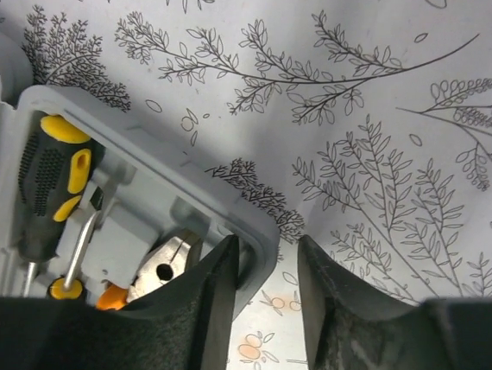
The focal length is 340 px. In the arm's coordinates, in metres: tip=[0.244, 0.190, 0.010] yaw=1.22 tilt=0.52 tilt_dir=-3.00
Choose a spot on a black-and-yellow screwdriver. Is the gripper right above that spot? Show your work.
Black-and-yellow screwdriver: at (58, 161)
Where the gripper would land: (268, 242)
Offset right in the picture ≈ -0.083 m
Offset up in the picture ≈ 0.037 m
Picture right, in the arm's axes = (cos(yaw), sin(yaw)) = (cos(1.22), sin(1.22)) = (0.344, 0.939)
Picture up, in the arm's axes = (-sin(yaw), cos(yaw)) = (-0.939, 0.344)
Move = offset right × picture right + offset up × picture up = -0.083 × (0.344, 0.939) + 0.037 × (-0.939, 0.344) = (-0.063, -0.065) m
Goal = tip + move = (0.244, 0.190) + (-0.063, -0.065) = (0.181, 0.125) m
Length of the move = √((-0.063)² + (-0.065)²) = 0.091 m
Lined up (within 0.02 m)? 0.091 ≥ 0.02, so no
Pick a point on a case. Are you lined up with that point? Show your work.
Case: at (158, 192)
Where the gripper would land: (268, 242)
Offset right in the picture ≈ -0.051 m
Offset up in the picture ≈ 0.019 m
Picture right, in the arm's axes = (cos(yaw), sin(yaw)) = (cos(1.22), sin(1.22)) = (0.344, 0.939)
Picture up, in the arm's axes = (-sin(yaw), cos(yaw)) = (-0.939, 0.344)
Move = offset right × picture right + offset up × picture up = -0.051 × (0.344, 0.939) + 0.019 × (-0.939, 0.344) = (-0.035, -0.041) m
Goal = tip + move = (0.244, 0.190) + (-0.035, -0.041) = (0.209, 0.149) m
Length of the move = √((-0.035)² + (-0.041)²) = 0.054 m
Lined up (within 0.02 m)? 0.054 ≥ 0.02, so no
